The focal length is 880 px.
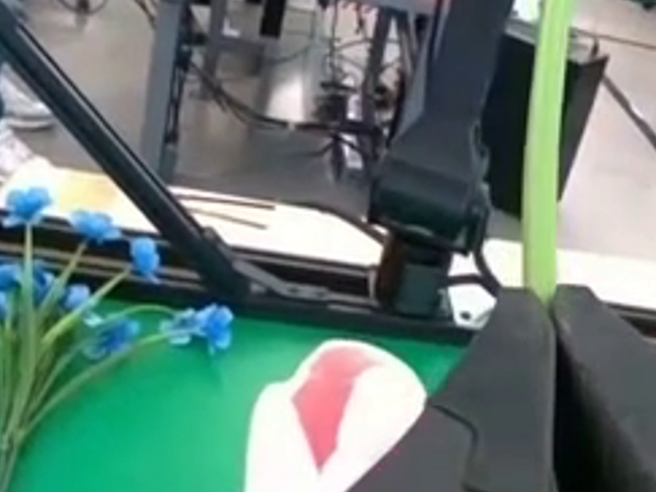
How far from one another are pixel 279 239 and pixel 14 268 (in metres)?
0.23

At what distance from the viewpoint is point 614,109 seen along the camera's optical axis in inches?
154.73

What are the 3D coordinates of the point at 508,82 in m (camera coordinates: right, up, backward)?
(0.560, 0.504, -2.617)

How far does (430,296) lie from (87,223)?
0.26 m

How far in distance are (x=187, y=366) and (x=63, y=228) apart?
0.551 ft

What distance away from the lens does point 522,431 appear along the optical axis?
6.9 centimetres

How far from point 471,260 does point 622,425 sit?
2.181ft

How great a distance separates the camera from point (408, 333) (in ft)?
2.25

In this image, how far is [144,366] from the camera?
2.020 ft

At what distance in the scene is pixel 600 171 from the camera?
10.675 feet

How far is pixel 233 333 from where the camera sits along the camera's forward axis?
0.66 meters

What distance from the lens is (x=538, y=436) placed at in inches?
2.68

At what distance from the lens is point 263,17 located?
10.021ft

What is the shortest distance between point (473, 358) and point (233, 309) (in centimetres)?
59.9

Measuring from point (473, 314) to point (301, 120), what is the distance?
6.621 feet

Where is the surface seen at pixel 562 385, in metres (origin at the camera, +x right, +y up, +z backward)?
(0.023, -0.013, -0.083)

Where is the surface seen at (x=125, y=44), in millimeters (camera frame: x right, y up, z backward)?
(-706, 719, -3177)

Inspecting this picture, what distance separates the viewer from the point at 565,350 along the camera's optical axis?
8.5cm
